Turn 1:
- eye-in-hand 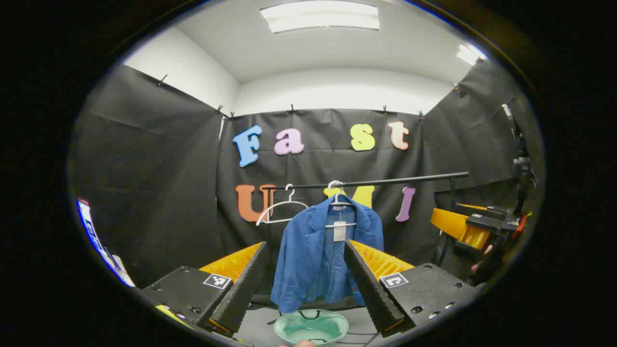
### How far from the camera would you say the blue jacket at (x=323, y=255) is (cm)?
51.3 cm

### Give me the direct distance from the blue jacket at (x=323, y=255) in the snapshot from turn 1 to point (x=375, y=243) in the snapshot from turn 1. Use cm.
19.8 cm

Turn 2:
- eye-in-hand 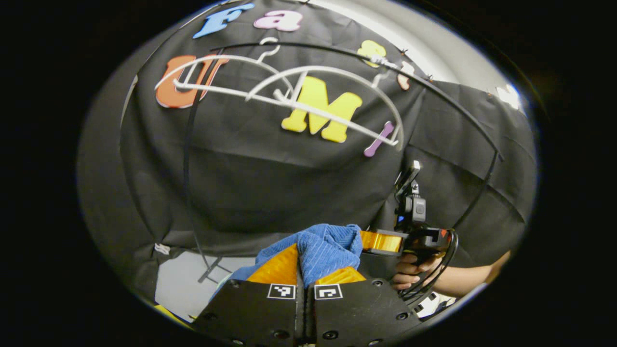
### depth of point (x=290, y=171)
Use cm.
70.5 cm

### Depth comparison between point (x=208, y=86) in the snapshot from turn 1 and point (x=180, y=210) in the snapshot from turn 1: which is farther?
Point (x=208, y=86) in the snapshot from turn 1

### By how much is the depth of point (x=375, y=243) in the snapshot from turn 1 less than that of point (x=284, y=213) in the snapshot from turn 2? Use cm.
32.8 cm

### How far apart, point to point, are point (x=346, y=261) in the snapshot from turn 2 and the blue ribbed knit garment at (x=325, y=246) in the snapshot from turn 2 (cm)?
2.3 cm

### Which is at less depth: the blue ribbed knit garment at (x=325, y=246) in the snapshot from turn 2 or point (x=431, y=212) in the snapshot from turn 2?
The blue ribbed knit garment at (x=325, y=246) in the snapshot from turn 2

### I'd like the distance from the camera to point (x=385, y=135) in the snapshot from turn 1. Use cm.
99.1 cm

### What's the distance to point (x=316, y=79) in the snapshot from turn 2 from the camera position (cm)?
52.8 cm

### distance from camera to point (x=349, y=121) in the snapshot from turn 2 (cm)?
68.6 cm

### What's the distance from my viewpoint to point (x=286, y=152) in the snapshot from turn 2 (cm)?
65.9 cm

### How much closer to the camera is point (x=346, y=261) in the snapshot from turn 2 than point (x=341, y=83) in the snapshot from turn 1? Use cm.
150.1 cm

